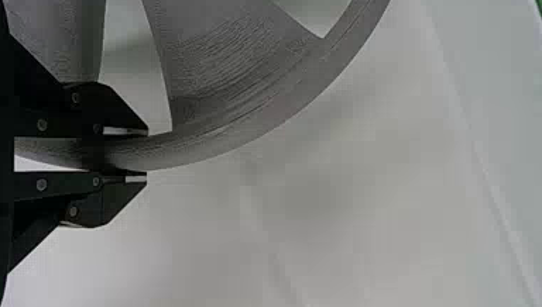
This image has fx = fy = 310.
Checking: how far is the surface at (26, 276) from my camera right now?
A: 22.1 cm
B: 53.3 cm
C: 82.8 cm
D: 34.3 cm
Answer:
A
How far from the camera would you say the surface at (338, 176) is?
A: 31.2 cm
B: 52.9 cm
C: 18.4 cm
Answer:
A
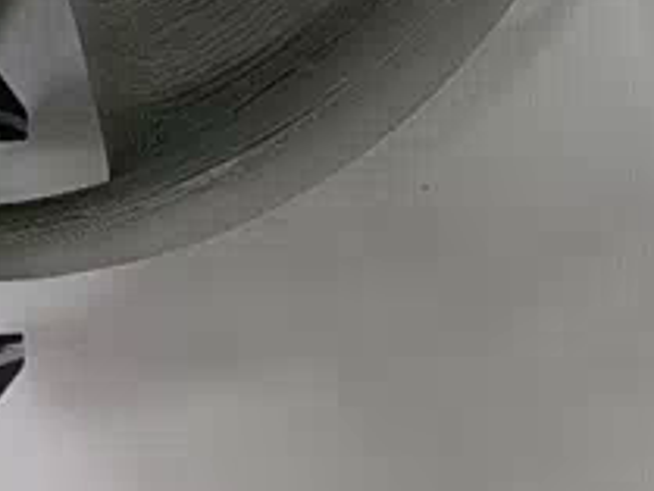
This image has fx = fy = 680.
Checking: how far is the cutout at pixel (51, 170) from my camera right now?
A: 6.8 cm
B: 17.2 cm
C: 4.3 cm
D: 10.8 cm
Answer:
B
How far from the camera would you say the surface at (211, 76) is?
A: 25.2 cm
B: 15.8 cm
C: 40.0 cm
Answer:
B
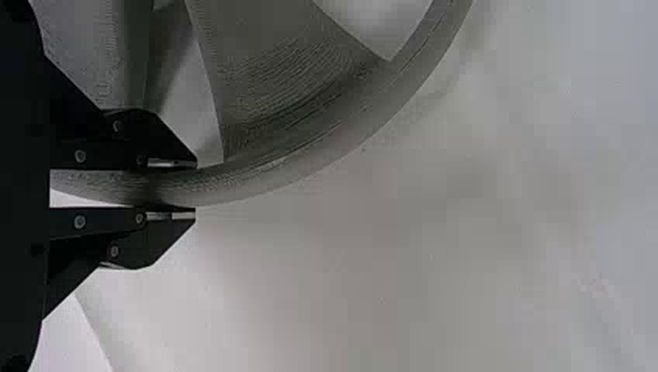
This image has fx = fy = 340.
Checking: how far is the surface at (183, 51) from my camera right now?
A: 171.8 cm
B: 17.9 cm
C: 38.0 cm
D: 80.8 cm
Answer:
B
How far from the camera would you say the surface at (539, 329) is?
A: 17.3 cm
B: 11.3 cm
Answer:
A
